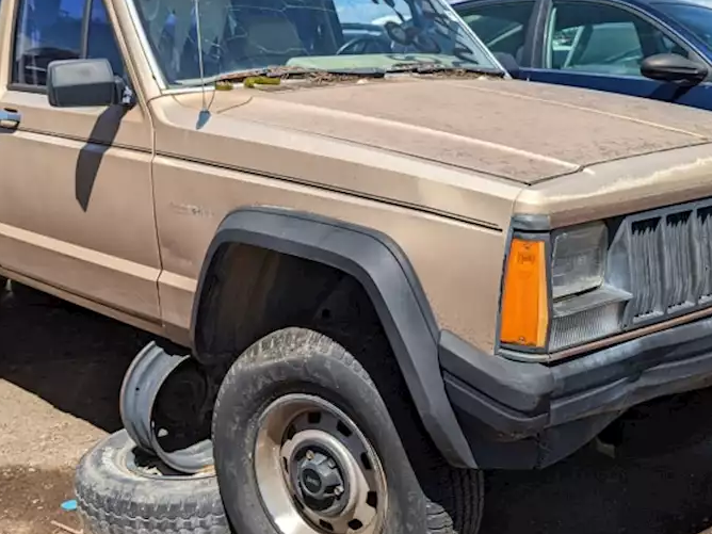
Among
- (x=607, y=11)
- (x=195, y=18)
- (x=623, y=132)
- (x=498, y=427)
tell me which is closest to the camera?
(x=498, y=427)

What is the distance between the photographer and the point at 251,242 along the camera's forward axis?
10.2 feet

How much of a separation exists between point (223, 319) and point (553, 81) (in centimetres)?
397

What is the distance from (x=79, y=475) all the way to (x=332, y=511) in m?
1.09

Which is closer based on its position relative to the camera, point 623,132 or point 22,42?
point 623,132

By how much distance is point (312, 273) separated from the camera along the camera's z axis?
328 cm

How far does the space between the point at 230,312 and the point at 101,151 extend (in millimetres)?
824

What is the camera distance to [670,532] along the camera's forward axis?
12.5 ft

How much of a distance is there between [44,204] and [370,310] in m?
1.63

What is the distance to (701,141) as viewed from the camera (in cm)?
324

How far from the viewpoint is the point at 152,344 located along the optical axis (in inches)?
154

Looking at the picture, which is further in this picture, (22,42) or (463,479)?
(22,42)

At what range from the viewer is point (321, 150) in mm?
3044

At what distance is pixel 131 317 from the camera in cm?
384

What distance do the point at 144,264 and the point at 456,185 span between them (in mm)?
1414

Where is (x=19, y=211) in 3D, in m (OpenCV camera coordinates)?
(-1.36, -0.22, 4.30)

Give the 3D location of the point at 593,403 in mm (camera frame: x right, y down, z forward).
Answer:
(594, 342, 2657)

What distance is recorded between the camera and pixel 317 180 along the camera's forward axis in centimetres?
303

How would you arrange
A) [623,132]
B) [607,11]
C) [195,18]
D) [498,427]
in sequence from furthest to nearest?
1. [607,11]
2. [195,18]
3. [623,132]
4. [498,427]

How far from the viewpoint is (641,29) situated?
6.55 metres

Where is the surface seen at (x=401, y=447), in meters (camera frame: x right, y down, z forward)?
(0.12, 0.49, 2.88)

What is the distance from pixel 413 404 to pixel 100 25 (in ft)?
6.29

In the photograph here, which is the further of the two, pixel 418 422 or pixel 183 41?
pixel 183 41
